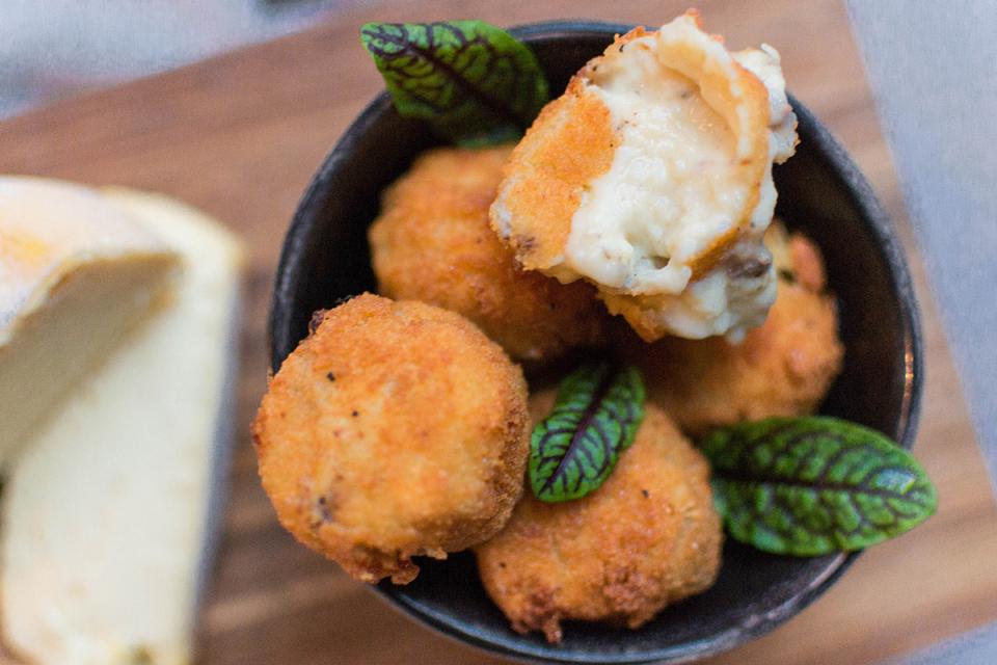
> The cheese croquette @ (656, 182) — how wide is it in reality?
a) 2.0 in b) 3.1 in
a
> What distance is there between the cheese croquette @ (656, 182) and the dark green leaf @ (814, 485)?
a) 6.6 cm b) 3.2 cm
a
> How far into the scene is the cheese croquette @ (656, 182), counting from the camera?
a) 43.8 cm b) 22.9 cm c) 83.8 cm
b
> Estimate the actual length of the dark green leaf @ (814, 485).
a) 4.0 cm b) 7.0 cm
a
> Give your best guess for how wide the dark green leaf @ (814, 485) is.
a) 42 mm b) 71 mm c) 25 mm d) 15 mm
c
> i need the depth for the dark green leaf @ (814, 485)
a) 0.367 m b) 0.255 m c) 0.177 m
b
